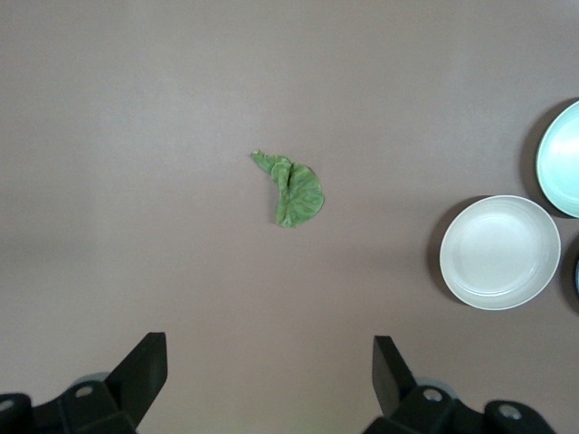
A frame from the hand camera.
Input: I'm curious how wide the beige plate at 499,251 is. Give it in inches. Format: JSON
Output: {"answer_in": 8.0}
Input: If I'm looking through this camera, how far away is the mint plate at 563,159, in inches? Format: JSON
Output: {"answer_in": 22.4}
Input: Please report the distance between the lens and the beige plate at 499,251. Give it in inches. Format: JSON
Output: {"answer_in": 23.5}
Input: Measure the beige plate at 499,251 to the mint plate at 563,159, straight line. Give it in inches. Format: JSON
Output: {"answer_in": 7.0}
